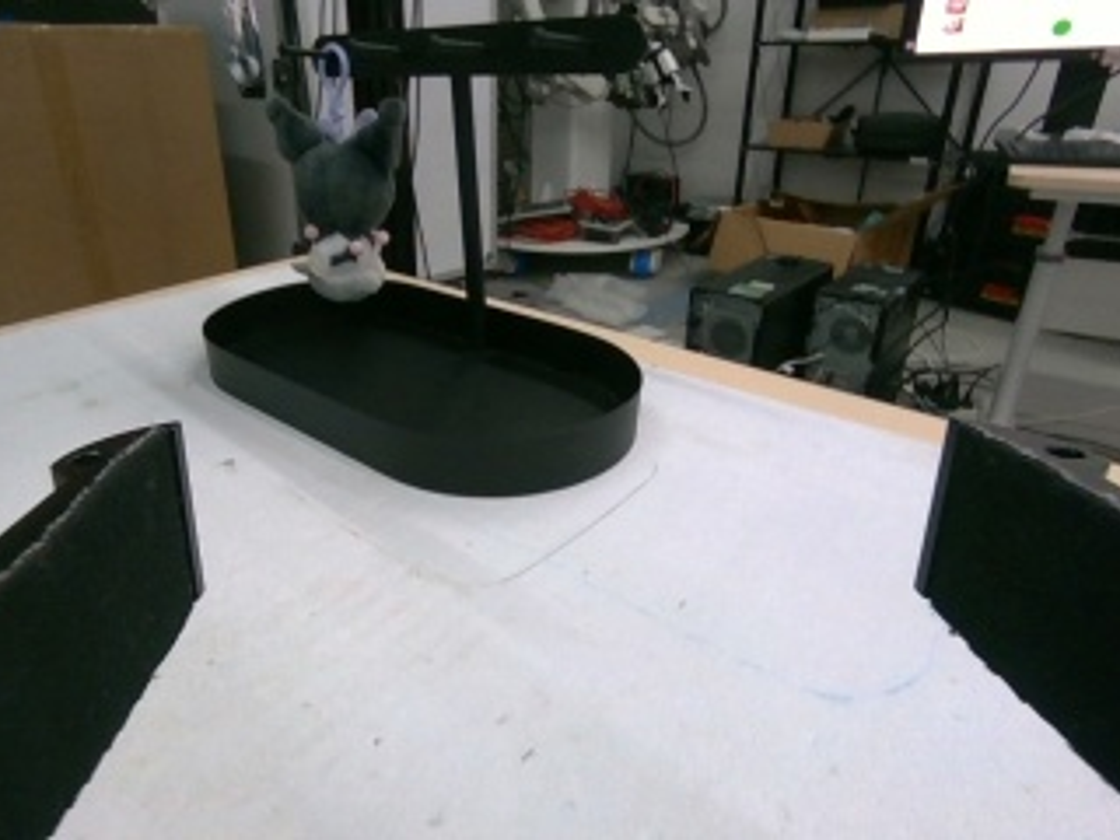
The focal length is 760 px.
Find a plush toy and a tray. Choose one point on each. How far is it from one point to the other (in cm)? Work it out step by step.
Plush toy: at (344, 166), depth ~ 47.9 cm
Tray: at (495, 414), depth ~ 41.8 cm
Difference across the image ~ 18.3 cm
Depth difference = 47.9 - 41.8 = 6.1 cm
Distance = sqrt(difference across the image**2 + depth difference**2) = sqrt(18.3**2 + 6.1**2) = 19.3 cm
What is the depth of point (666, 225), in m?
3.27
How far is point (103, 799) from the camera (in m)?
0.21
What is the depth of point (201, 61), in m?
1.96
